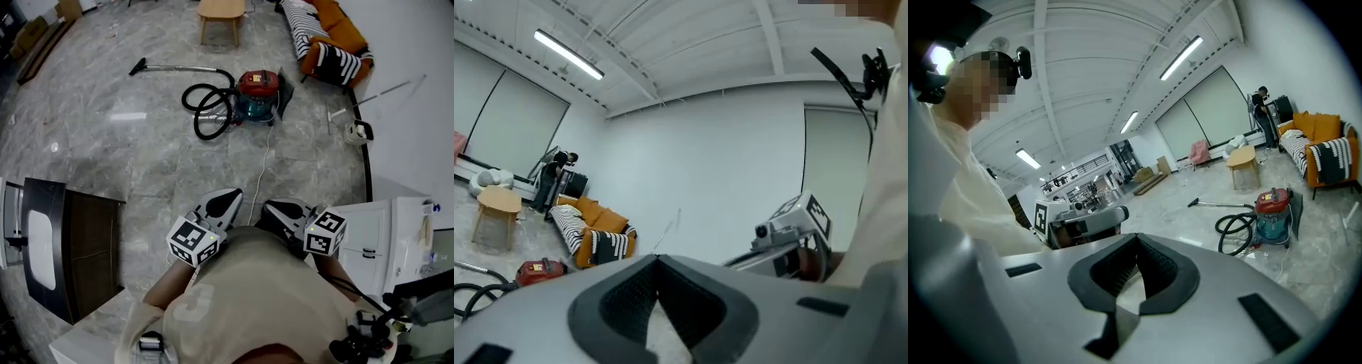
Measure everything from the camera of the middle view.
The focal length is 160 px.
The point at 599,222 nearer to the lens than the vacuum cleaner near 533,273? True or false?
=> false
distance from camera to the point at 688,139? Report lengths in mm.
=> 2049
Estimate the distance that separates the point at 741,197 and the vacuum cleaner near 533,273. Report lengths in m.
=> 1.699
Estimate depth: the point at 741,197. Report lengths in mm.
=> 1481
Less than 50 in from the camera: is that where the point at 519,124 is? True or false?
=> false
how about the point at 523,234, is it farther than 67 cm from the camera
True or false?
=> true
